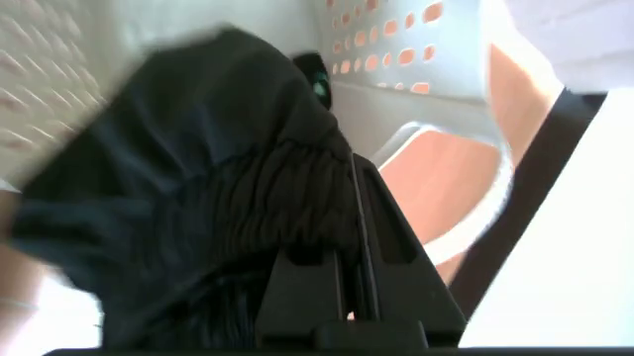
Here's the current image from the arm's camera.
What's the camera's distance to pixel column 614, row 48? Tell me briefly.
The distance from the camera to pixel column 614, row 48 is 21.1 in.

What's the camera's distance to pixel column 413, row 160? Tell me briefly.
The distance from the camera to pixel column 413, row 160 is 26.2 in.

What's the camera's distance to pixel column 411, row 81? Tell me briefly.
The distance from the camera to pixel column 411, row 81 is 13.0 in.

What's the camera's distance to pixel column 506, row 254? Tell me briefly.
The distance from the camera to pixel column 506, row 254 is 26.8 in.

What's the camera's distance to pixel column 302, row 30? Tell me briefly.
The distance from the camera to pixel column 302, row 30 is 19.8 in.

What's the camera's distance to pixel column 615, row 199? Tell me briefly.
The distance from the camera to pixel column 615, row 199 is 21.9 in.

